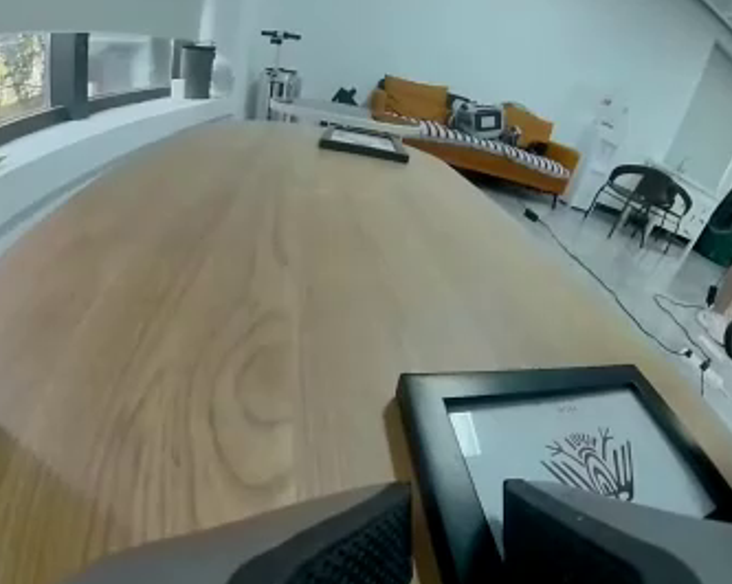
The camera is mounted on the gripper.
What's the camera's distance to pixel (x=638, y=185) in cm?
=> About 220.8 centimetres
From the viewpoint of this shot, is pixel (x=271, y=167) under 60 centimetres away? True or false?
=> True
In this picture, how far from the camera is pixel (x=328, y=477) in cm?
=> About 11.1 centimetres
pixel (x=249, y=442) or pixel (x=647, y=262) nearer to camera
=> Pixel (x=249, y=442)
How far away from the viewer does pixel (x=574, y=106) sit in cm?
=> About 271.6 centimetres
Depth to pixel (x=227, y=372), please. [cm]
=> About 14.8 centimetres
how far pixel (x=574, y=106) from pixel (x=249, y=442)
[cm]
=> About 387.3 centimetres
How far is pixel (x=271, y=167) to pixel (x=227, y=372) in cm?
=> About 34.3 centimetres
